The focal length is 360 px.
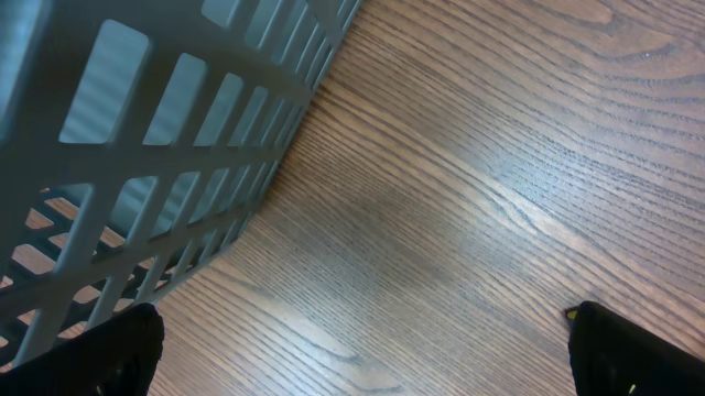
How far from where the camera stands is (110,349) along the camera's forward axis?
73 mm

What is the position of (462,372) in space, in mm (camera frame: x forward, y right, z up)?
(253, 77, -123)

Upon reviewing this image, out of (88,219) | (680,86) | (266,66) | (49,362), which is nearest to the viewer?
(49,362)

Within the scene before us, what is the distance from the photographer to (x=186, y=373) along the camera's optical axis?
296mm

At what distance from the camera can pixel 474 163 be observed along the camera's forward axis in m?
0.239

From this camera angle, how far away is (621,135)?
0.221 meters

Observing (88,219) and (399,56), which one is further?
(399,56)

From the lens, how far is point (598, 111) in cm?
22.2

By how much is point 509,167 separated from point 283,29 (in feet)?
0.559

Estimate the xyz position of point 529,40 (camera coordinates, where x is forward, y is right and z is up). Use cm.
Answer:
(22.5, 11.2, 10.2)

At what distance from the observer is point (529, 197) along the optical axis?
0.234m

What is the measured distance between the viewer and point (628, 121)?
0.720ft

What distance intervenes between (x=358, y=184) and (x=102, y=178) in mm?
179

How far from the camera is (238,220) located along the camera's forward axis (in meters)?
0.212

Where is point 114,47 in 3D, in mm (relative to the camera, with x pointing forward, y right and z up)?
(259, -175, 111)

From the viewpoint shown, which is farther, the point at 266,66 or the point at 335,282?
the point at 335,282

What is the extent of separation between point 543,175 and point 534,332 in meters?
0.107

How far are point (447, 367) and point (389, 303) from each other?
0.204 ft

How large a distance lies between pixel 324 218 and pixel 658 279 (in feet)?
0.725

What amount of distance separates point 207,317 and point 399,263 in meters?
0.161

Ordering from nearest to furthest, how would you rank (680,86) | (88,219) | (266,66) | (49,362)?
(49,362)
(88,219)
(266,66)
(680,86)

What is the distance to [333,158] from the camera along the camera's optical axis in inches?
10.07

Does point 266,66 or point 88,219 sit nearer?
point 88,219
